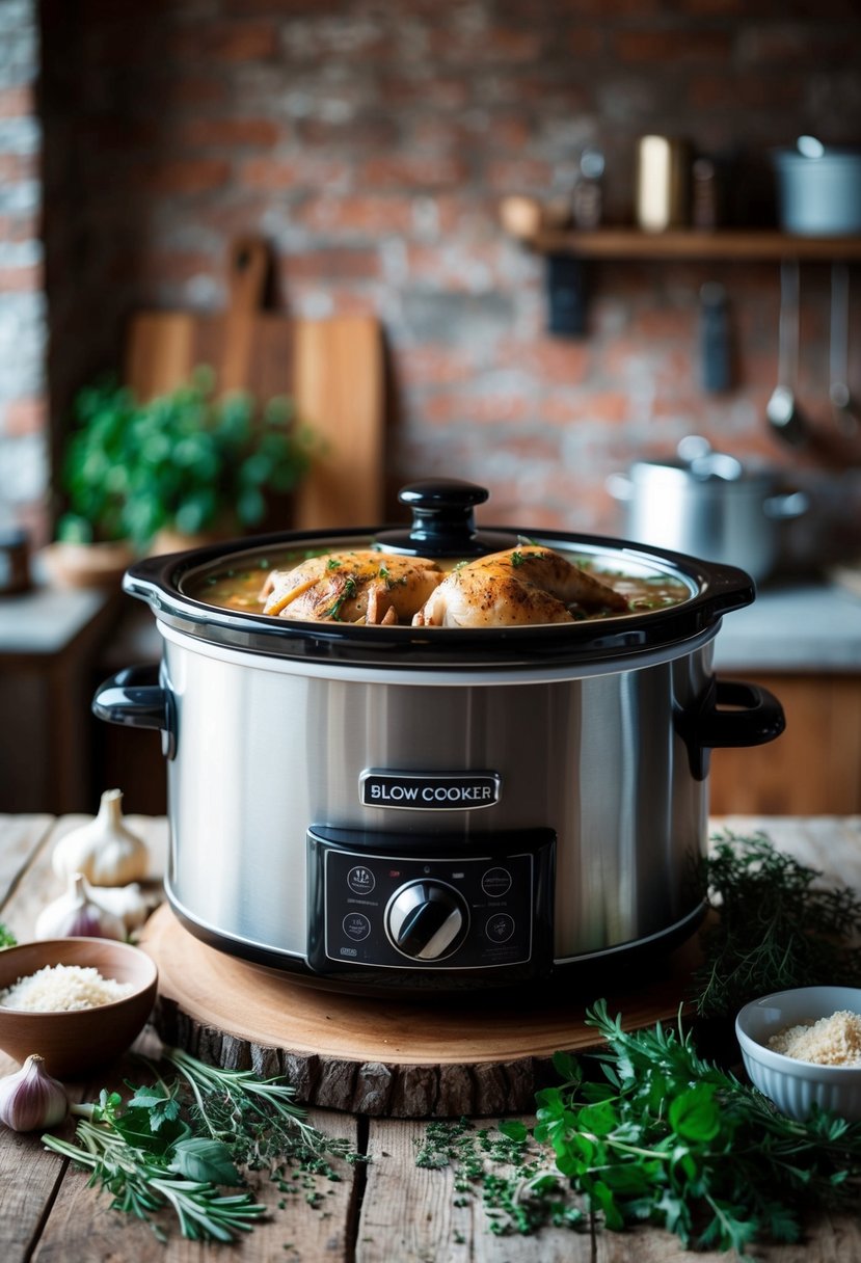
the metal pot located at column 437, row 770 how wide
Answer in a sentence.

The estimated width of the metal pot located at column 437, row 770 is 0.40 m.

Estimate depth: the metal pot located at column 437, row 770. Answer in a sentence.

In camera coordinates, the metal pot located at column 437, row 770 has a depth of 1.26 m.

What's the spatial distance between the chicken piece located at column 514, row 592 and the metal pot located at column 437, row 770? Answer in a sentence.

distance from the chicken piece located at column 514, row 592 to the metal pot located at column 437, row 770 is roughly 0.12 m

